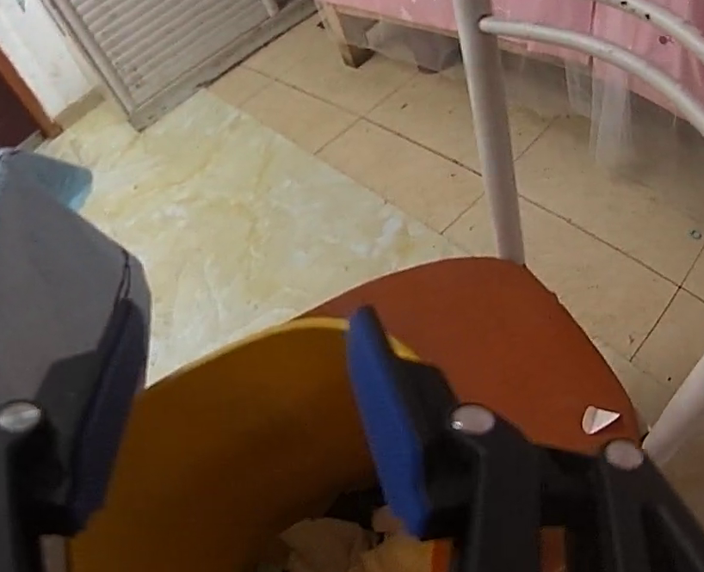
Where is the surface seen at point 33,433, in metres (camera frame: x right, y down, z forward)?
(-0.048, 0.026, 0.070)

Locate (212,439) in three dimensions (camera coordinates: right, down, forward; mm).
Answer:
(-87, 104, 331)

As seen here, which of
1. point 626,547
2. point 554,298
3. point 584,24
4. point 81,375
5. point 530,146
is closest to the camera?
point 626,547

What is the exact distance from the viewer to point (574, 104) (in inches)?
40.50

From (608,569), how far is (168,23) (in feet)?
6.82

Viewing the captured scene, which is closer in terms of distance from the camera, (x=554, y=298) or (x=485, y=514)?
(x=485, y=514)

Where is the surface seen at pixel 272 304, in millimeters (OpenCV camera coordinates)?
(-175, 43, 1173)

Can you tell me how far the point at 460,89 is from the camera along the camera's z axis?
4.685ft

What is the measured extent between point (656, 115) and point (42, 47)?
2412 mm

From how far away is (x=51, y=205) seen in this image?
346 mm

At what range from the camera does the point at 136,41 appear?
1691mm

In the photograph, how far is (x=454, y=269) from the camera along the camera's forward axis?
560mm

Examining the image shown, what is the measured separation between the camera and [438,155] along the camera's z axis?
1302 millimetres

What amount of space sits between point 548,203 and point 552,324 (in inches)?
27.18

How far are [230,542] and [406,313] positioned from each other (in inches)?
11.17

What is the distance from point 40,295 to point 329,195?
1088 millimetres

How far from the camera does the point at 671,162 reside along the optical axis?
992mm

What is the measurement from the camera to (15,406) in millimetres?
74

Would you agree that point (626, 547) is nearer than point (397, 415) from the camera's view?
Yes

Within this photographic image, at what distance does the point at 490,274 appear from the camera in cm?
54.0

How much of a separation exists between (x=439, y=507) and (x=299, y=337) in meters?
0.23

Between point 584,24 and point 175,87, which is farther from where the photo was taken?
point 175,87

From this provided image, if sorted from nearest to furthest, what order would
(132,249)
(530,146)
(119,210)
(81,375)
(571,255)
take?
1. (81,375)
2. (571,255)
3. (530,146)
4. (132,249)
5. (119,210)
